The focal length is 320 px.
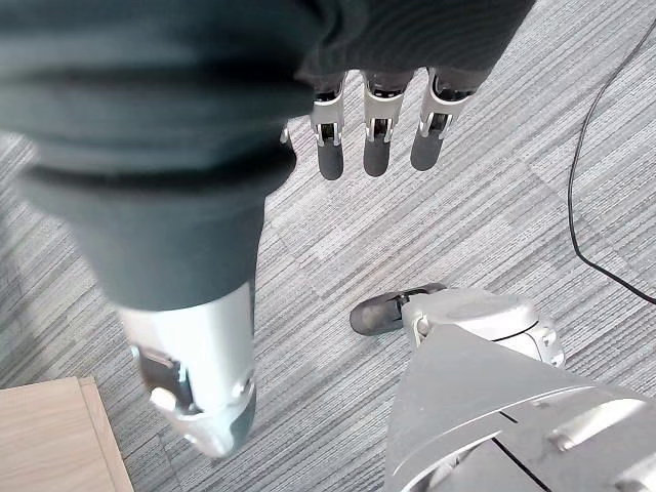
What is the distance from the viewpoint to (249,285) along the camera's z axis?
7.9 cm

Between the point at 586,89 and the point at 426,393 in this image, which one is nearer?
the point at 426,393

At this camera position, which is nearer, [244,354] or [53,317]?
[244,354]

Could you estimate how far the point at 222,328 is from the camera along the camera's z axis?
3.00 inches

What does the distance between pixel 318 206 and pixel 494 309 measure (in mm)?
426

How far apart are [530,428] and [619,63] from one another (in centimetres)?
76.0

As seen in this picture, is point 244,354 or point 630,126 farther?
point 630,126

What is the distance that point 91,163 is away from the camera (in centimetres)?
5.2

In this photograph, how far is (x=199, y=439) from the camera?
92 mm

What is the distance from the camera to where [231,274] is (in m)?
0.071

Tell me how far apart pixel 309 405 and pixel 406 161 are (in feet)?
1.643

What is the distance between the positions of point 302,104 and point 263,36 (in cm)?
1.5

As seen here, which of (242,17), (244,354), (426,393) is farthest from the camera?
(426,393)

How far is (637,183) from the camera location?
0.536m

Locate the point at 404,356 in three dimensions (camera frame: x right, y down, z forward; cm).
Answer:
(16.4, 16.9, 58.0)

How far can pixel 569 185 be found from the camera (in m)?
0.554

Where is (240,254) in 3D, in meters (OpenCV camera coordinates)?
(-0.016, -0.002, 0.070)

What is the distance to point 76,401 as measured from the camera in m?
0.653

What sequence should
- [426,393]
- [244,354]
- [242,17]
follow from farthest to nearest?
1. [426,393]
2. [244,354]
3. [242,17]

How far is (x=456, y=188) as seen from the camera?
1.954ft

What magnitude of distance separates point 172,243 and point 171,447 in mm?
759

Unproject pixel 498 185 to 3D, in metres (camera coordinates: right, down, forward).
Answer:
(0.333, -0.138, 0.581)

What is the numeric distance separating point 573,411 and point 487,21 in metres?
0.121
